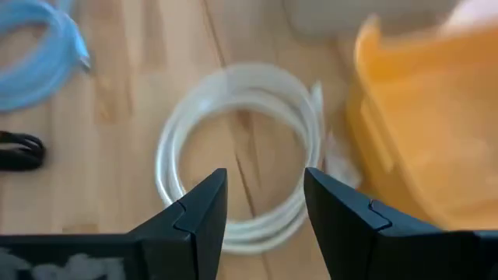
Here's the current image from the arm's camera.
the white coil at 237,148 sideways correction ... 2 cm left.
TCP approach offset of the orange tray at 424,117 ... 11 cm.
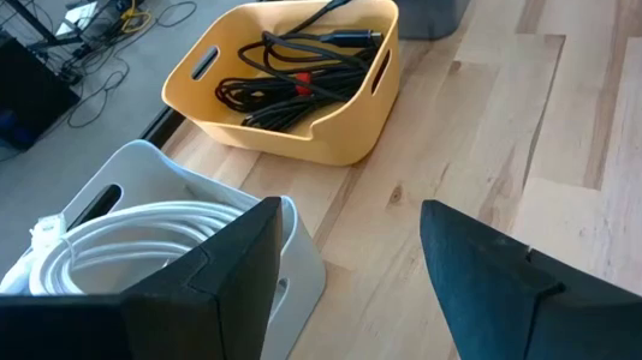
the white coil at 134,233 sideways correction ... 16 cm left.
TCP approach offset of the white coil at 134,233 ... 18 cm.
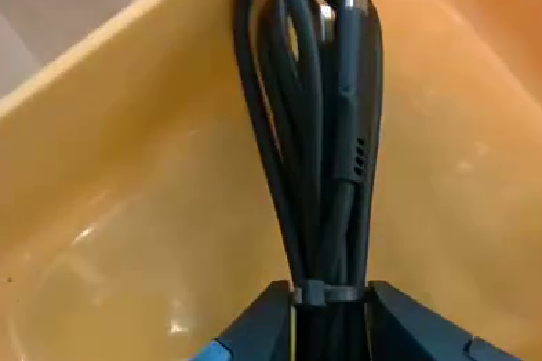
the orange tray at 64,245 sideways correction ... 8 cm left.
